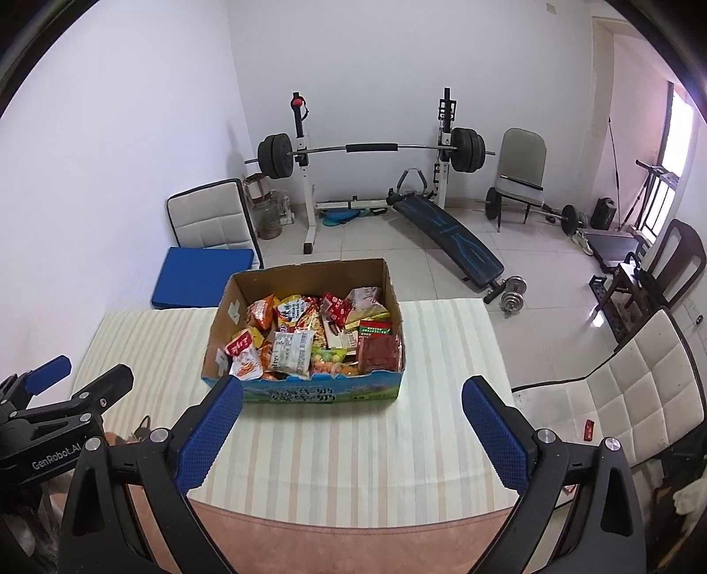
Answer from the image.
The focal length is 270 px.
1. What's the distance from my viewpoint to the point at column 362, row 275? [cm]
58.4 centimetres
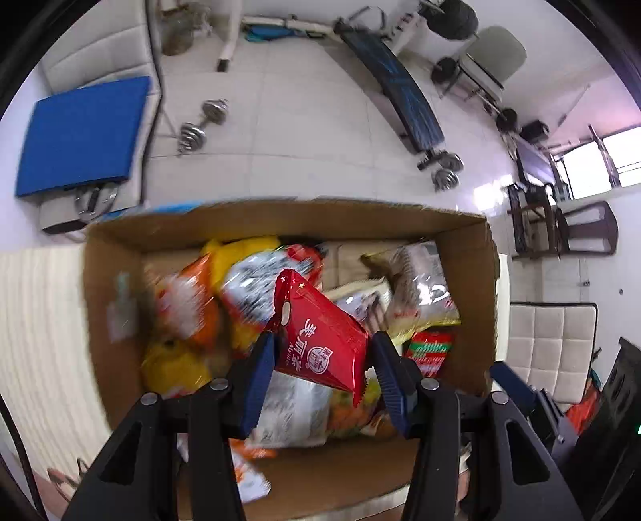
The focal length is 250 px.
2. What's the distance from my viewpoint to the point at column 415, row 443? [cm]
21.8 centimetres
